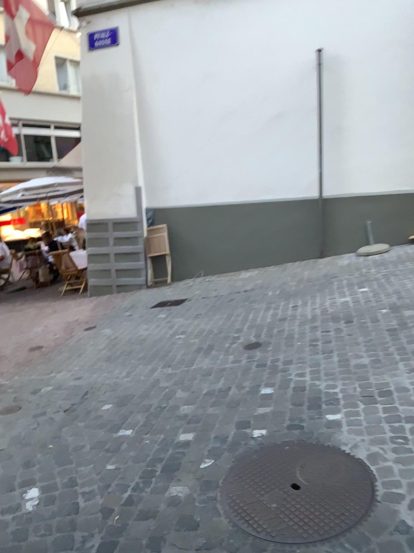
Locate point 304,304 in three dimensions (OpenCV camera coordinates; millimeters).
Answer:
(1025, 357, 4816)

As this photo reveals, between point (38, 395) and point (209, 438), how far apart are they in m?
1.77

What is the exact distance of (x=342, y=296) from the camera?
189 inches

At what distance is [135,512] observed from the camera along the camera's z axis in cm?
212

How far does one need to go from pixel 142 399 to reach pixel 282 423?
1122 millimetres

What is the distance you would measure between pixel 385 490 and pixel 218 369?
180 cm

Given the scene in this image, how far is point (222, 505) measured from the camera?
2.06 metres

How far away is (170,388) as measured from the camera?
3439mm

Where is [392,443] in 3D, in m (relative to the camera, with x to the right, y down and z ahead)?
(0.93, 0.86, 2.30)

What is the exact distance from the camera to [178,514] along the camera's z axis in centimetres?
206

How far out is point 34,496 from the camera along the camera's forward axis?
229cm

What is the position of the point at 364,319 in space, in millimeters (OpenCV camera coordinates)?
(1383, 430, 4023)

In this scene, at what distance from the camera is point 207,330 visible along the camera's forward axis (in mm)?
4672

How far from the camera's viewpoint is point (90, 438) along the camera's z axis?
284cm

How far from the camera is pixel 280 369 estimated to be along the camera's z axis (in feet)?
11.2

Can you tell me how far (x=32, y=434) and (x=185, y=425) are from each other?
103 cm

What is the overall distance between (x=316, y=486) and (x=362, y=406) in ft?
2.42
